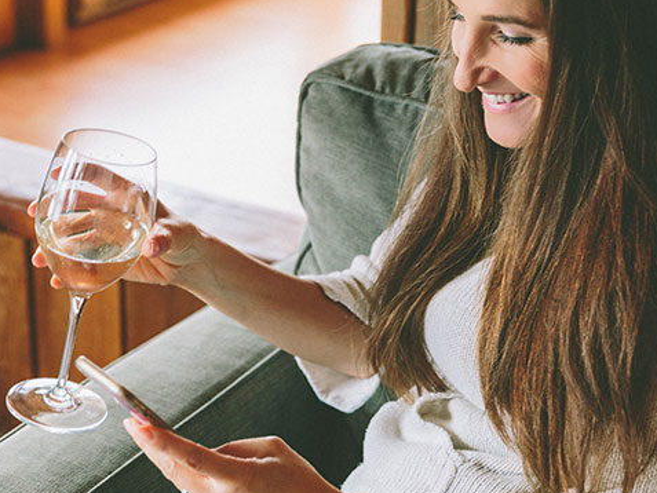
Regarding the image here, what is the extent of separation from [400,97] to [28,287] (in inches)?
35.5

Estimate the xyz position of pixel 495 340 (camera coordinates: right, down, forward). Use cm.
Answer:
(14, 8, 110)

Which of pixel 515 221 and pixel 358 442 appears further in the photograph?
pixel 358 442

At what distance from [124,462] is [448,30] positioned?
21.1 inches

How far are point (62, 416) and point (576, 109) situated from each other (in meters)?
0.51

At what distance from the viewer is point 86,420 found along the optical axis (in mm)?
1097

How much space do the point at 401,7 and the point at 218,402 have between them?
672mm

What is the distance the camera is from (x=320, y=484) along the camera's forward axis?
1.03 m

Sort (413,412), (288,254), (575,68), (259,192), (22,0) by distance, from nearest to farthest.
(575,68), (413,412), (288,254), (259,192), (22,0)

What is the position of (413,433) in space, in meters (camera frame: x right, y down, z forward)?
(0.08, 0.18, 1.25)

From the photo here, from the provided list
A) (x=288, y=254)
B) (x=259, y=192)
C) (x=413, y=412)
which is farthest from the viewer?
(x=259, y=192)

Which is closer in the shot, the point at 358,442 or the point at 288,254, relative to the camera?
the point at 358,442

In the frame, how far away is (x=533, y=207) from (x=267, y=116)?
9.31 ft

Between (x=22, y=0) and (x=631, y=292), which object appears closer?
(x=631, y=292)

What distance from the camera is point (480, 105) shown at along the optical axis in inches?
47.6

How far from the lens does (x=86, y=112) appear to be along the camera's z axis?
3790 mm

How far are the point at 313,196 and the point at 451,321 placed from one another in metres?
0.37

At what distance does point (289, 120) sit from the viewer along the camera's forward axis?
3845 millimetres

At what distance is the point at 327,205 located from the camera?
1.49 meters

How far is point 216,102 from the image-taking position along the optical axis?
13.0ft

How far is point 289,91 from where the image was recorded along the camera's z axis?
4.06 meters

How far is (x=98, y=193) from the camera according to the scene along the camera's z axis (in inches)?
40.2

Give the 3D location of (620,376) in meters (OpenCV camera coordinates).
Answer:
(0.23, 0.10, 1.00)
